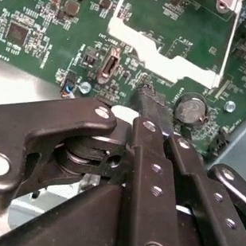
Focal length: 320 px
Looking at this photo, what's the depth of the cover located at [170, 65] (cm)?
I'd say 15.0 cm.
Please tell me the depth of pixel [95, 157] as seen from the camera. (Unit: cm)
The camera is 11.4 cm from pixel [95, 157].
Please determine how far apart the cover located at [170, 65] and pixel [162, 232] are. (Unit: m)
About 0.095 m apart.
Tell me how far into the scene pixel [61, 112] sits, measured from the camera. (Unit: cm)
Looks like 10.6 cm.
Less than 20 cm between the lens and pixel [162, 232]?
Yes.
